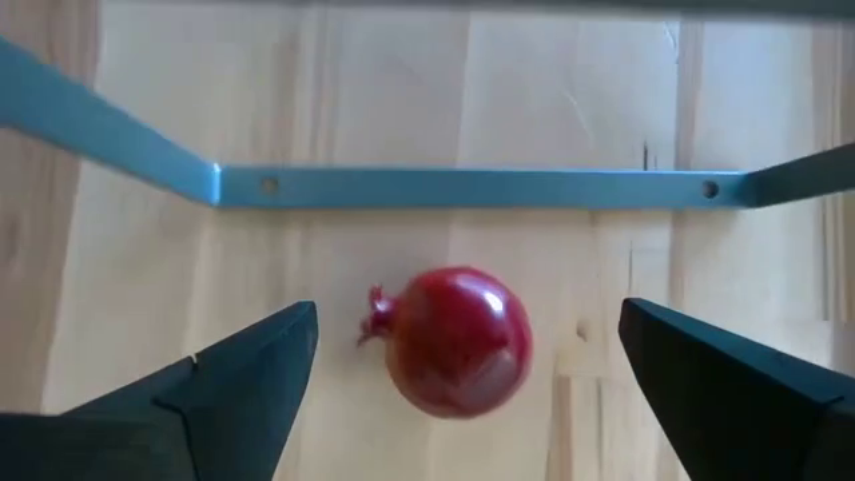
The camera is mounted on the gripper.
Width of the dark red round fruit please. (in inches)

1.7

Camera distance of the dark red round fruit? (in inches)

4.8

